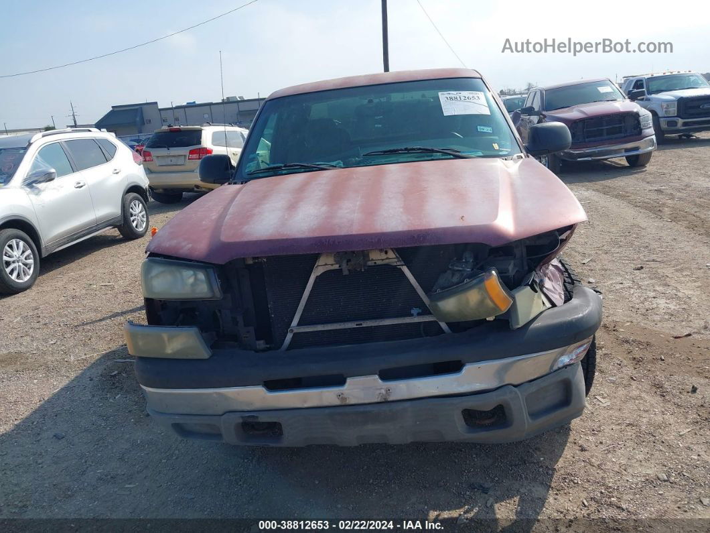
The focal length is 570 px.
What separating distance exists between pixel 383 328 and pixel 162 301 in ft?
3.68

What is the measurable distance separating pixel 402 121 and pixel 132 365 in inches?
109

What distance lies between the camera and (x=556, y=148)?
406cm

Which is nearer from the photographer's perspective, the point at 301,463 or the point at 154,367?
the point at 154,367

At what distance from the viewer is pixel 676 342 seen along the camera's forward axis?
3.96 metres

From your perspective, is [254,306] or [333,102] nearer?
[254,306]

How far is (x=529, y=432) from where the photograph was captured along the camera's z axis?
245cm

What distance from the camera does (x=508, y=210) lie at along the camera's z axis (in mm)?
2521

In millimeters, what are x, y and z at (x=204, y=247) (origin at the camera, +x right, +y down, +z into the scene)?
(-676, -88, 2545)

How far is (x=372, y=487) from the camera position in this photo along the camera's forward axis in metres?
2.82

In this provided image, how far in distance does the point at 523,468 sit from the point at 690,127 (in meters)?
14.5

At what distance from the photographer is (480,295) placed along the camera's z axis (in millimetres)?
2283

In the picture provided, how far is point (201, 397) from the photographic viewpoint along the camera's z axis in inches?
98.7

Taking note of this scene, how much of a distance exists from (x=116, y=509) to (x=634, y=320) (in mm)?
3787

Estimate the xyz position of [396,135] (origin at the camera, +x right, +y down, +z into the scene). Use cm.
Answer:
(28, -87, 376)

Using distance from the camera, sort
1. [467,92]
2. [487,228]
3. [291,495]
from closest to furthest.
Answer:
[487,228]
[291,495]
[467,92]

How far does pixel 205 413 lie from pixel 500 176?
1881 millimetres

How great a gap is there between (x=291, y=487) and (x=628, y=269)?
13.6ft

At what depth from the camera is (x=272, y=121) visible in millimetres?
4156

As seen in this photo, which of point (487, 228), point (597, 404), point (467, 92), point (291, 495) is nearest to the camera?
point (487, 228)

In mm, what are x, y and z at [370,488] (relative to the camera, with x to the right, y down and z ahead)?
(75, 1105, 2820)

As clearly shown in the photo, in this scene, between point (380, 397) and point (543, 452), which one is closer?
point (380, 397)

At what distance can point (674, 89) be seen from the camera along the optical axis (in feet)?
50.8
